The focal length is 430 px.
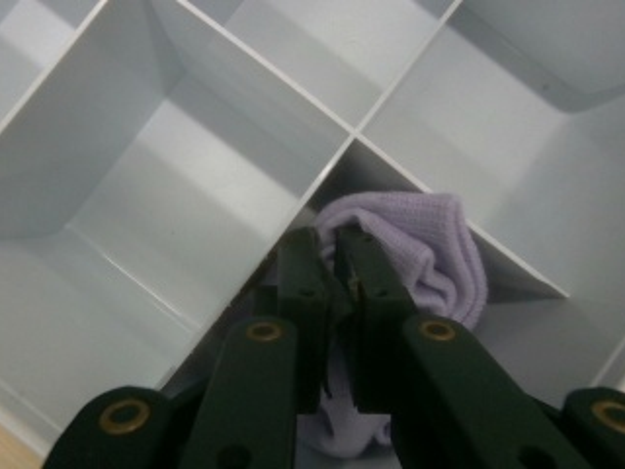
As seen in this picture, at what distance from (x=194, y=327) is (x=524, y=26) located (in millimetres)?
150

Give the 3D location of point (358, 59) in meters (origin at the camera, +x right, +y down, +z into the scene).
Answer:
(0.016, -0.062, 0.151)

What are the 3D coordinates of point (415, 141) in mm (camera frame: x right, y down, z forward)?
(36, -33, 152)

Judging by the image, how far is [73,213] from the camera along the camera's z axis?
0.14 m

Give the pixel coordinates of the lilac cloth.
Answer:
[442,258]

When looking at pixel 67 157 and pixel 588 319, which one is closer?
pixel 588 319

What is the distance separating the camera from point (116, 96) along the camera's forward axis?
0.12 metres

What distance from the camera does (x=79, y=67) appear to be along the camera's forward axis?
0.10 meters

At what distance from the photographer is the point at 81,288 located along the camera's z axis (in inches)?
4.73

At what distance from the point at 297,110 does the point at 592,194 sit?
0.08 meters

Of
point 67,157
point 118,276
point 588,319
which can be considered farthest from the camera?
point 118,276

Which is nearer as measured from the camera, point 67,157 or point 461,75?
point 67,157

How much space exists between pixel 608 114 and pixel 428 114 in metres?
0.05

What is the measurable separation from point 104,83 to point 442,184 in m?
0.11

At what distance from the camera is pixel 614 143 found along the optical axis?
0.414 feet

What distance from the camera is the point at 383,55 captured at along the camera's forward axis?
0.497 ft

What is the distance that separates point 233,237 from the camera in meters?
0.14

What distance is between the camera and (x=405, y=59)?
15.2 cm
